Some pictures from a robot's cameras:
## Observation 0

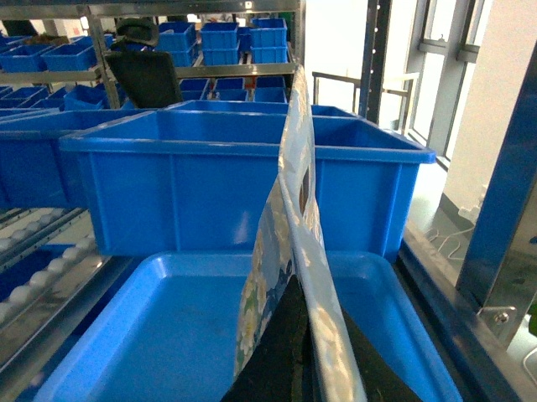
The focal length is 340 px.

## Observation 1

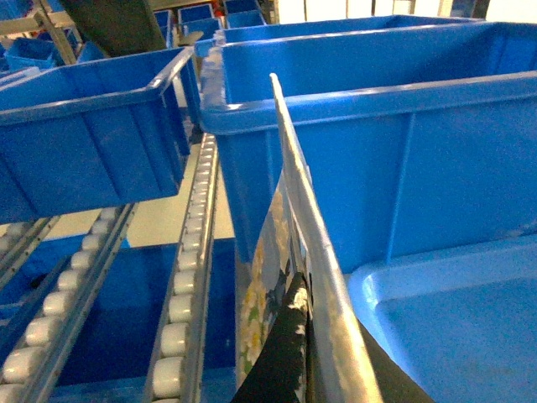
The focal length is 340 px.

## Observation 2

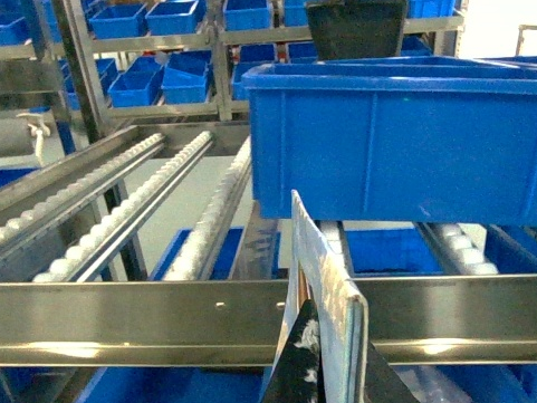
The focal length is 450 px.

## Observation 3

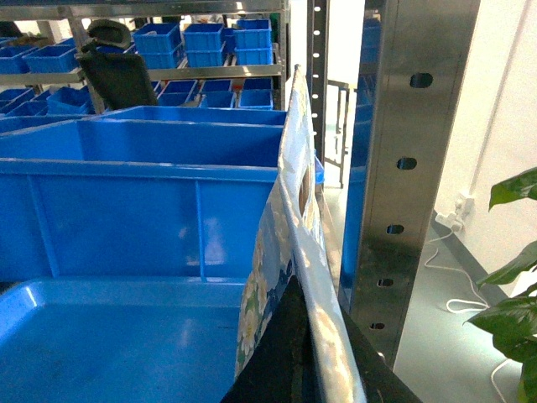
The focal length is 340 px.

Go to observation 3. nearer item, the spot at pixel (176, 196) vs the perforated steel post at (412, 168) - The perforated steel post at (412, 168).
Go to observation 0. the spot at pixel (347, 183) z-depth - 0.437m.
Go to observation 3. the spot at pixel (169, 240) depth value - 0.410m.
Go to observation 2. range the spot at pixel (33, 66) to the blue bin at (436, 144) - 0.973m.
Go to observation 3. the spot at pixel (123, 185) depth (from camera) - 0.379m.
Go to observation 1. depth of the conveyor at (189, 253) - 0.414m.
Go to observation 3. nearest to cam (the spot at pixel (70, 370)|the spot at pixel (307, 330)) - The spot at pixel (307, 330).
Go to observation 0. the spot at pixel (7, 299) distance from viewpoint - 0.460m.
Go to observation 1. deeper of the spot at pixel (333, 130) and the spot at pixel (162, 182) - The spot at pixel (162, 182).
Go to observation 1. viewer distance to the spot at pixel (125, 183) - 0.510m.
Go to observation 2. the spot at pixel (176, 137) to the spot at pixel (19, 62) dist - 0.421m.
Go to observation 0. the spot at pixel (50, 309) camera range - 0.391m.
